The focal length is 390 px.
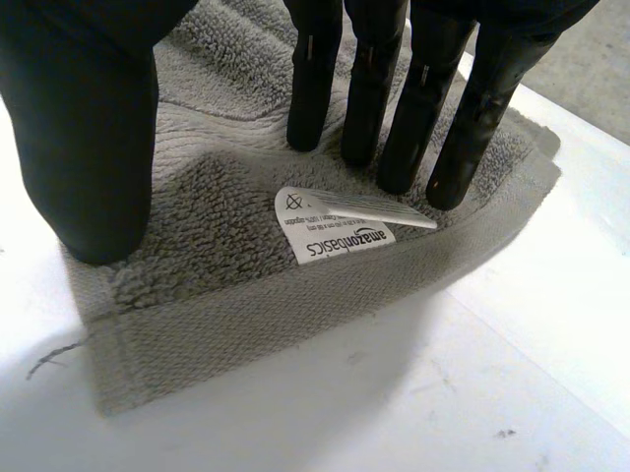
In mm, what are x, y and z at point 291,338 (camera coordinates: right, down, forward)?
(-5, 27, 99)

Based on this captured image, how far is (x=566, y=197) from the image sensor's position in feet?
0.83

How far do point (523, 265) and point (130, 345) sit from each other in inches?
6.25

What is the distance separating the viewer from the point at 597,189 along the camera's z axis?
29.1cm

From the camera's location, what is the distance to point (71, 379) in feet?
0.25

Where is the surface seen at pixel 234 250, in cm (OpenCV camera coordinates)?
(-2.2, 0.5, 11.1)

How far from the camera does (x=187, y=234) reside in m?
0.11

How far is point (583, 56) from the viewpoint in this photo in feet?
1.68

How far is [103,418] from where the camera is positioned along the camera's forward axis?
7.2 centimetres

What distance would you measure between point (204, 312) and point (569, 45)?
625 millimetres

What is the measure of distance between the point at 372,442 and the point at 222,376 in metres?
0.04

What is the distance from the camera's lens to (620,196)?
0.30m

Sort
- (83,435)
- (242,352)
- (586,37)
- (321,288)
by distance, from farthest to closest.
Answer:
(586,37)
(321,288)
(242,352)
(83,435)

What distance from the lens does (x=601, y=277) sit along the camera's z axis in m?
0.19

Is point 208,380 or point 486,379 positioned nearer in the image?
point 208,380

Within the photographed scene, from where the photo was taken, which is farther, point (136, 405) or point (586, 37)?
point (586, 37)

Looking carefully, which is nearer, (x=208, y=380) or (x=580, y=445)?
(x=208, y=380)

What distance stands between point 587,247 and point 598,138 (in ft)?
1.14

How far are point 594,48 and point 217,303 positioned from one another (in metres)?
0.62

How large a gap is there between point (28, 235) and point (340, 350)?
83mm

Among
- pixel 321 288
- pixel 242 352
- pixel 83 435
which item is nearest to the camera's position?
pixel 83 435

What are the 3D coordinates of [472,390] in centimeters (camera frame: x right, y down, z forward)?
(4.6, 4.5, 10.9)

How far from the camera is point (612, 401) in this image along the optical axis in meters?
0.13
